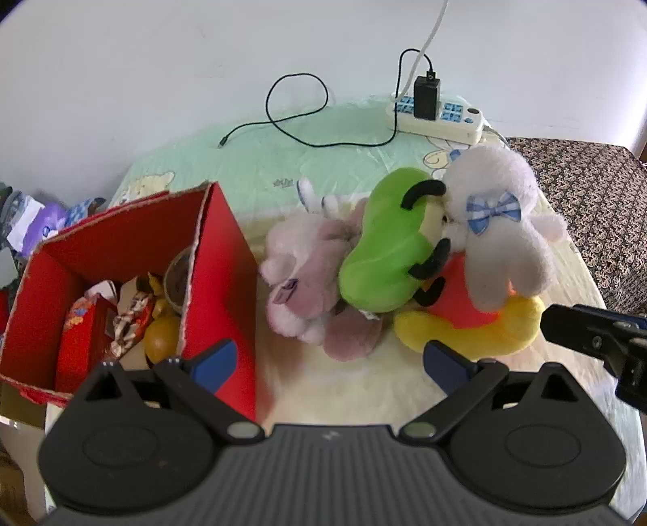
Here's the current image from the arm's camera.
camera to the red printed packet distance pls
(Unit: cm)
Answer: 25.2 cm
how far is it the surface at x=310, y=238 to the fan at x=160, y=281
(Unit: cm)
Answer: Not visible
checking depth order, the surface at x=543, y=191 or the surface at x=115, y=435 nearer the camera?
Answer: The surface at x=115, y=435
